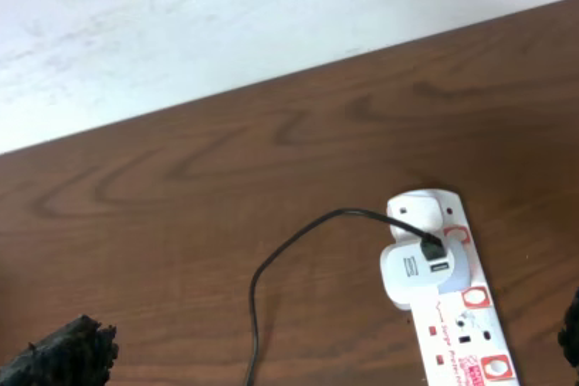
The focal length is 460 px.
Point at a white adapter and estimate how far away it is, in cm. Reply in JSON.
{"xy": [437, 287], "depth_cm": 34.8}
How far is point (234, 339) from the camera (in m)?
0.433
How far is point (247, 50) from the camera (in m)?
0.538
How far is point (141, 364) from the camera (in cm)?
44.7
